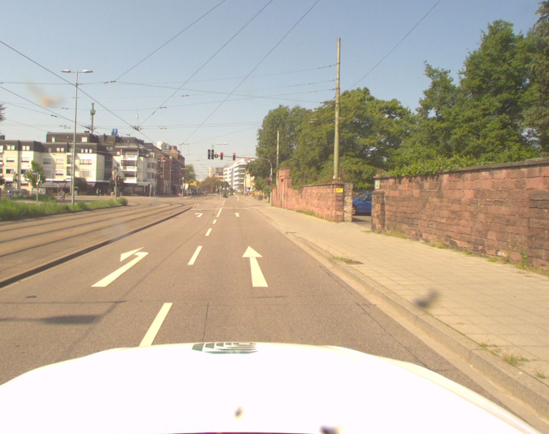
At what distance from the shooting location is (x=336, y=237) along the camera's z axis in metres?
13.4

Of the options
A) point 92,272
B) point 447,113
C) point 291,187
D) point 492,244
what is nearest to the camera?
point 92,272

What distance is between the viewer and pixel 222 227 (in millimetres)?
18187

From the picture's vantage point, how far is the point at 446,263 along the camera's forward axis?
8508 millimetres

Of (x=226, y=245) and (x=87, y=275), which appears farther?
(x=226, y=245)

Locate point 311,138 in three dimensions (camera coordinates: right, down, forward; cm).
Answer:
(361, -845, 4328)

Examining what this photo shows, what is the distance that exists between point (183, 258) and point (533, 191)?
7171 mm

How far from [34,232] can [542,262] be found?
14.8m

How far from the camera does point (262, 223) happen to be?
65.9 feet

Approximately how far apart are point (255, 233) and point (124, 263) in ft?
23.3

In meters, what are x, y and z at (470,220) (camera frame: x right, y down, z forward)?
(4.36, 0.05, 9.78)

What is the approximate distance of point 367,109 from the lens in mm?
44101

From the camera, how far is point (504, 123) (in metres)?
34.0

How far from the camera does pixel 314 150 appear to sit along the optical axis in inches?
1749

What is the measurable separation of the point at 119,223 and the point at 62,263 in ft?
34.6

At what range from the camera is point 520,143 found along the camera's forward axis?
34.4 m

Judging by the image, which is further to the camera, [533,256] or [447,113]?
[447,113]

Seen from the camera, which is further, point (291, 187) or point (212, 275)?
point (291, 187)

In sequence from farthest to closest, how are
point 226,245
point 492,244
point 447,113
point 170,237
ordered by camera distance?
1. point 447,113
2. point 170,237
3. point 226,245
4. point 492,244

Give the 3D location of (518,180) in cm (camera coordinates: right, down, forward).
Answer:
(454, -71, 820)

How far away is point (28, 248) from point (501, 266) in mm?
11246

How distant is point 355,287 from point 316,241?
5.05 m

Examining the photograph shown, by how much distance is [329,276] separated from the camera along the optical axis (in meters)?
7.54
